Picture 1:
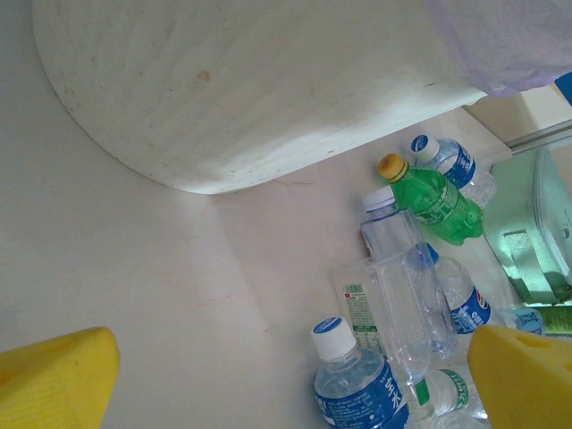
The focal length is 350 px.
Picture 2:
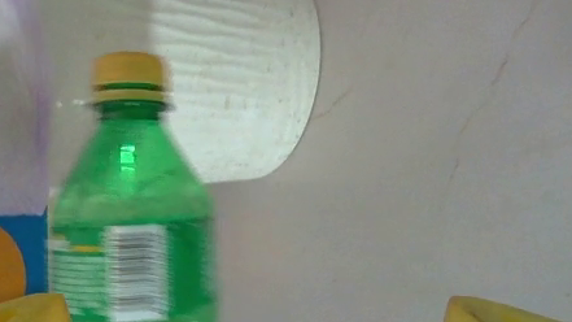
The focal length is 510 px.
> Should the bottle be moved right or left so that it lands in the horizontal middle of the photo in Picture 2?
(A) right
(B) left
(A)
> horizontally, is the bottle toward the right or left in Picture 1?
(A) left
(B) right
(B)
